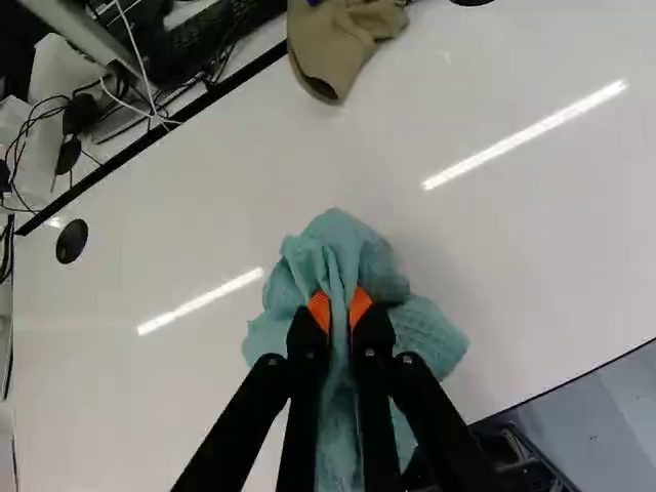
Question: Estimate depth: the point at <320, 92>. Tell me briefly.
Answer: It's roughly 38.5 cm from the lens.

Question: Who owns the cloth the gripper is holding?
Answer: The photo can't show that.

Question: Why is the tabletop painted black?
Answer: It isn't black; it's white.

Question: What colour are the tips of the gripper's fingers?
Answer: Orange.

